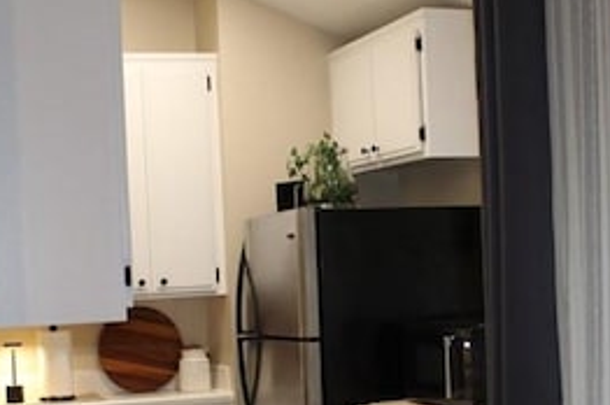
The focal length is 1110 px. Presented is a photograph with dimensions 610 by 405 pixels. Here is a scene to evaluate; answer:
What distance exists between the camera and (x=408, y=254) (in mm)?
4154

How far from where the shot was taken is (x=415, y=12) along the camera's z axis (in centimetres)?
425

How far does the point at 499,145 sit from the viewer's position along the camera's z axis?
233 cm

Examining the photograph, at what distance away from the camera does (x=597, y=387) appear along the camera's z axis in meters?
2.18

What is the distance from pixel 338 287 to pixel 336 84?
1.28 m

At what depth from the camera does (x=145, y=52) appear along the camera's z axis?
16.9ft

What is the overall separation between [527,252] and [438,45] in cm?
205

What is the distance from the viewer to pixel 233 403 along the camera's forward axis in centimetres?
489

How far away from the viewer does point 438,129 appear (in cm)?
423

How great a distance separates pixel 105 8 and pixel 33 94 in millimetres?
227

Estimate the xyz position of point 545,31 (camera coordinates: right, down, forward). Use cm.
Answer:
(50, -35, 236)

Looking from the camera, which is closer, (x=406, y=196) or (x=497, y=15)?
(x=497, y=15)

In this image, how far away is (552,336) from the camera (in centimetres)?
228

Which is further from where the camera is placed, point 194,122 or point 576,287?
point 194,122

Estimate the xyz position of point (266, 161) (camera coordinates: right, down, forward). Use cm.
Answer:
(-17, -18, 504)

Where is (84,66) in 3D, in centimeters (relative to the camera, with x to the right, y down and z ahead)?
(-44, -27, 222)

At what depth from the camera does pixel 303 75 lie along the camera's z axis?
5130 millimetres

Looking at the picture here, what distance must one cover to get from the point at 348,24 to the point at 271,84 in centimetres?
43

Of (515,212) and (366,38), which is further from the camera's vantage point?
(366,38)

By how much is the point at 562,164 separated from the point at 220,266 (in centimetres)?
283

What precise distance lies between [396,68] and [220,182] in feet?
3.30
